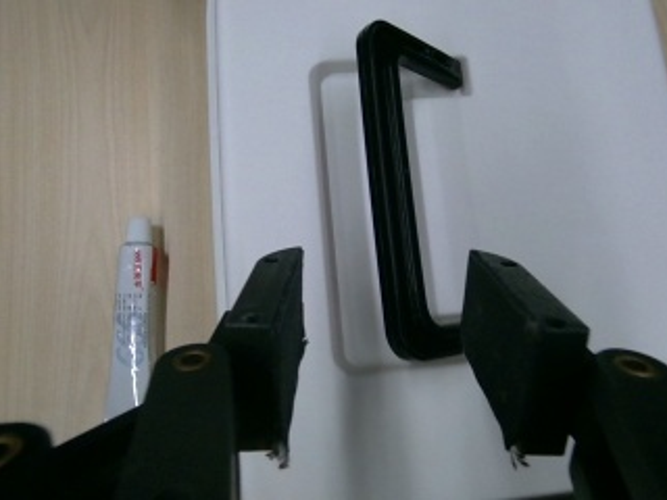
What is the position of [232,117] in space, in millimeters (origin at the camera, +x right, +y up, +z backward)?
(-34, 45, -154)

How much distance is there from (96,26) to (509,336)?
1.130 feet

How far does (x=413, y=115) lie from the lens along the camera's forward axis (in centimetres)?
16.2

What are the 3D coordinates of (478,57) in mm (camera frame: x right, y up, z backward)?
(54, 72, -169)

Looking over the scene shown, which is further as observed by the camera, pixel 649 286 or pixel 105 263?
pixel 105 263

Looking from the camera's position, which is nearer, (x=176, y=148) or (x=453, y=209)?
(x=453, y=209)

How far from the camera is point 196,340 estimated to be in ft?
0.926

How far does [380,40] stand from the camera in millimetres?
135

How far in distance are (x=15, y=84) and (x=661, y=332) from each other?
38.0 cm

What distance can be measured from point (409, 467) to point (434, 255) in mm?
69

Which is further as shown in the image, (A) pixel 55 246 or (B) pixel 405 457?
(A) pixel 55 246

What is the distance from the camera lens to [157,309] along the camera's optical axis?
277mm

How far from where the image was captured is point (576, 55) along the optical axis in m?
0.172

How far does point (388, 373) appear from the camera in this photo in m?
0.145

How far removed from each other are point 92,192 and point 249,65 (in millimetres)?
184

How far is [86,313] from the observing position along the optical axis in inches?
10.97

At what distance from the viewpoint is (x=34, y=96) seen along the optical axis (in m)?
0.297

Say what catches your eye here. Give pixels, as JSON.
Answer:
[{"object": "handle", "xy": [399, 221]}]
